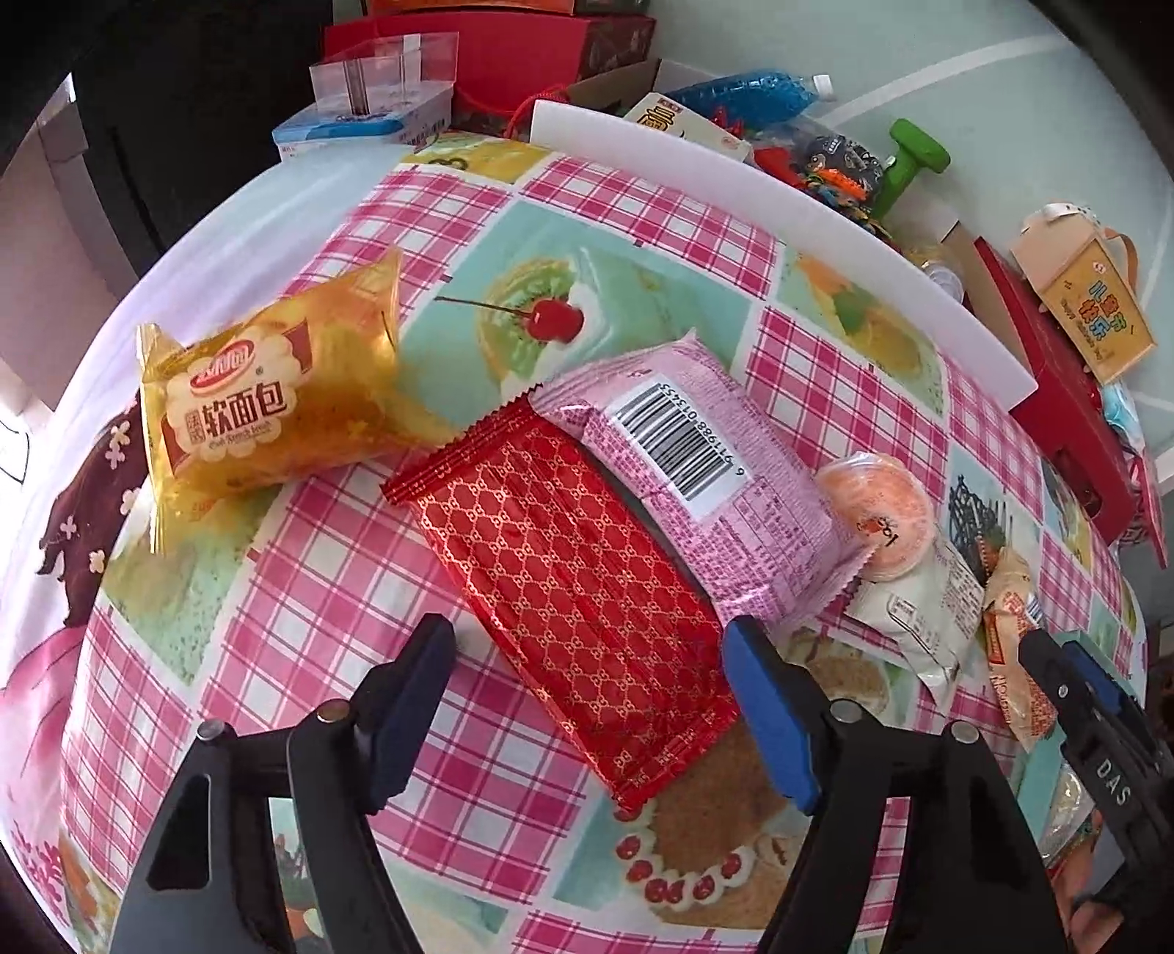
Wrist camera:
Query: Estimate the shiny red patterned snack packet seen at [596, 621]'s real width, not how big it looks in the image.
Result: Approximately 0.053 m.
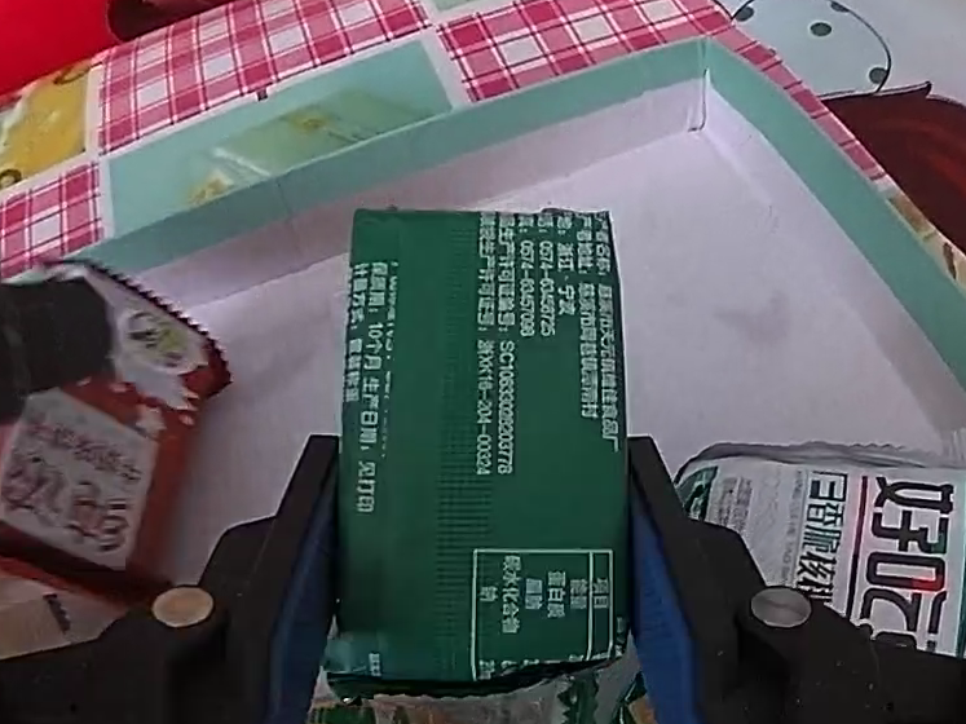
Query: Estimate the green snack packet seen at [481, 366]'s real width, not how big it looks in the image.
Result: Approximately 0.038 m.
